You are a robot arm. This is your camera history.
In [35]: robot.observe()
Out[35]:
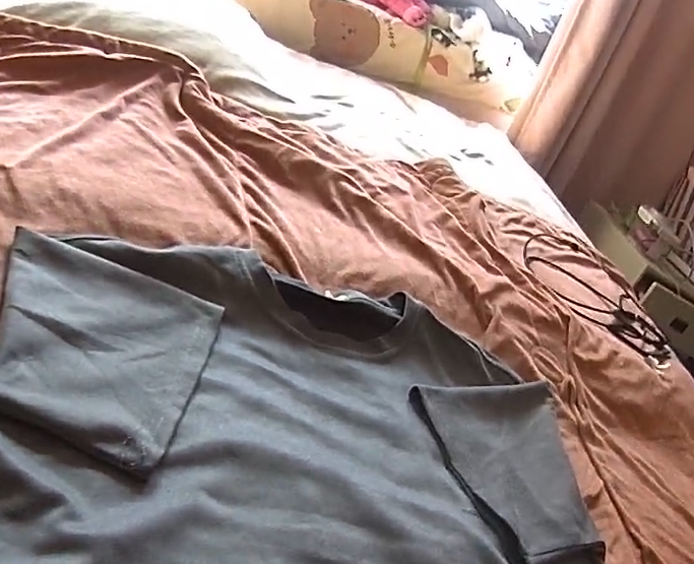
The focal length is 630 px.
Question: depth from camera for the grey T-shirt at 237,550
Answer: Approx. 34 cm.

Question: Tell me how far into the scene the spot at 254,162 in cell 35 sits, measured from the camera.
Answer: Approx. 80 cm.

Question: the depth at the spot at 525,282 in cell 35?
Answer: Approx. 86 cm.

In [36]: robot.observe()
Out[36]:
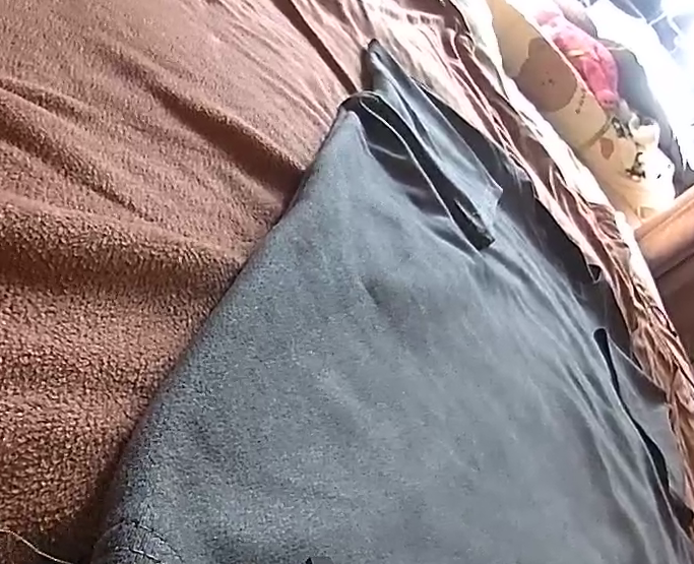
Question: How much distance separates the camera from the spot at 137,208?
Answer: Approx. 19 cm.

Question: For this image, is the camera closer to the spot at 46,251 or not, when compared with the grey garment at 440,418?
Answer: Yep.

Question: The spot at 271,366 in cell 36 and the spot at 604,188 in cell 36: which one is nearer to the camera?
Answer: The spot at 271,366 in cell 36.

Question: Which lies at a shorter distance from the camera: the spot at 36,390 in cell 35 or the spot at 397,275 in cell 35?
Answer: The spot at 36,390 in cell 35.

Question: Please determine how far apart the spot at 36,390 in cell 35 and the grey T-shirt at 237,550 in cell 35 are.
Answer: Approx. 17 cm.

